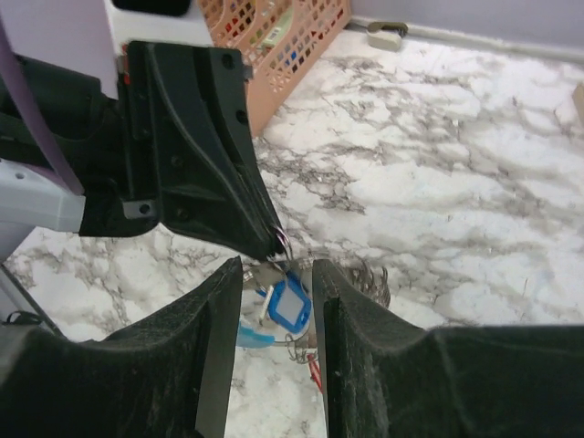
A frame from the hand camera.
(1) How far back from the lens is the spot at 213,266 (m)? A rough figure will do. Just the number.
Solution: 0.51
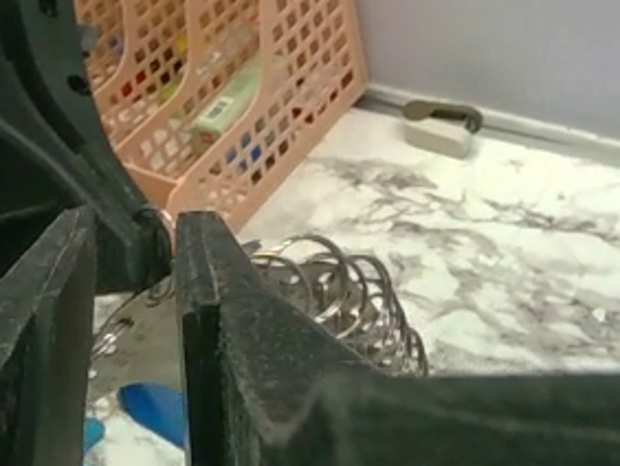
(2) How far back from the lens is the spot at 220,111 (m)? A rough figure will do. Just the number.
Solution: 0.76
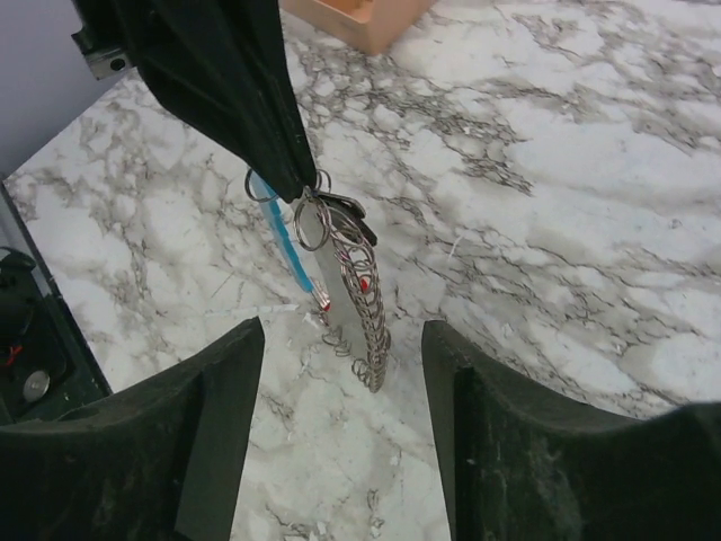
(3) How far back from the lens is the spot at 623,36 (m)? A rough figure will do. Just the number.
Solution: 0.40
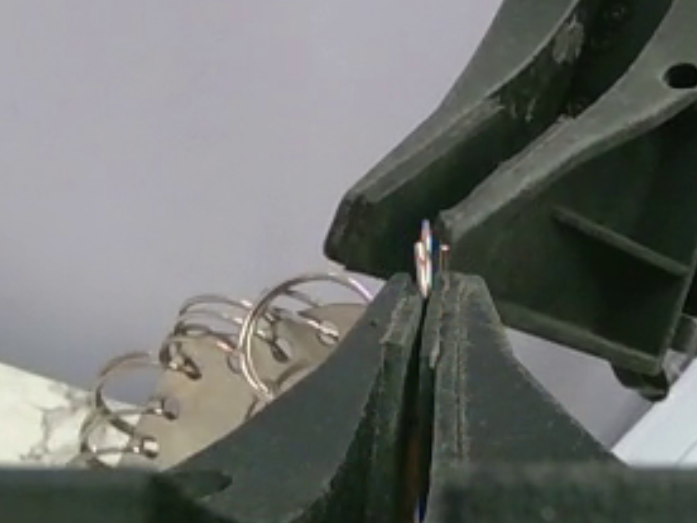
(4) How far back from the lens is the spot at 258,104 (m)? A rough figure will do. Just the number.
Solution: 0.71
